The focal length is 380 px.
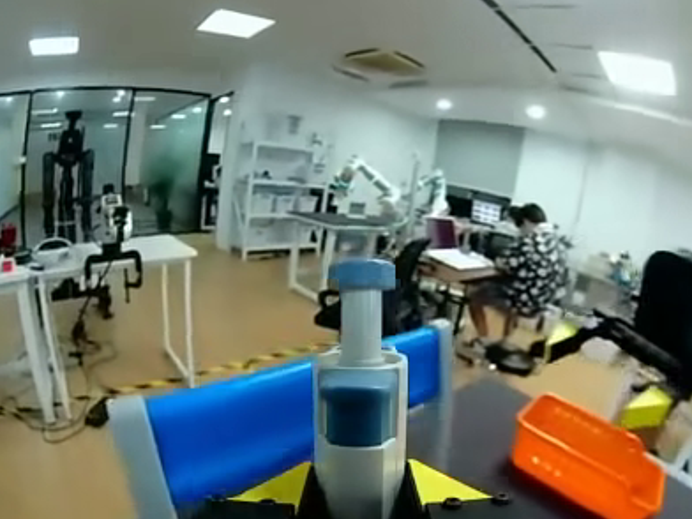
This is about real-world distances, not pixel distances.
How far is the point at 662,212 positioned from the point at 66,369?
6.159m

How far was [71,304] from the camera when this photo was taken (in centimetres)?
253.7

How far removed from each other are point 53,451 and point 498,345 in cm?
242.2

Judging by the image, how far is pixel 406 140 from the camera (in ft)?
19.935

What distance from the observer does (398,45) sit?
3.280m

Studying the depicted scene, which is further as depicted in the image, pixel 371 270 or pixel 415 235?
pixel 415 235

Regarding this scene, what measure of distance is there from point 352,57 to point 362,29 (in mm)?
884

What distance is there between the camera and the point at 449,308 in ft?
9.695

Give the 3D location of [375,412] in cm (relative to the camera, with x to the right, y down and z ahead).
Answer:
(0.7, 3.6, 8.3)

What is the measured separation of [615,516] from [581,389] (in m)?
2.551

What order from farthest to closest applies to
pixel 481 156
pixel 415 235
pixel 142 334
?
pixel 481 156 > pixel 415 235 > pixel 142 334

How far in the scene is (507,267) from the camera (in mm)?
2291

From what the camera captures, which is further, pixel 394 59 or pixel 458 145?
pixel 458 145

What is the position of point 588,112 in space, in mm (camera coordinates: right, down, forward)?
(2656, -1797, 3352)

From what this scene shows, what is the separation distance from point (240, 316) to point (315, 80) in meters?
3.491

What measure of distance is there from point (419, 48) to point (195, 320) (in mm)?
3226

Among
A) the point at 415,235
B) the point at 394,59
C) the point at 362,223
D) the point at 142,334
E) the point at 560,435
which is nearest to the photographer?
the point at 560,435

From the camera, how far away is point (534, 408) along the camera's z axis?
554 millimetres

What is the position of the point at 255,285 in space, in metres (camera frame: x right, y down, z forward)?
(-0.885, 0.235, 3.583)

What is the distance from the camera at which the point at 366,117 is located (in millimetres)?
5412

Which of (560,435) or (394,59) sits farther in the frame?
(394,59)

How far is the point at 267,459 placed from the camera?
0.211 meters

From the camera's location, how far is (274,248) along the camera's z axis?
4.800 metres
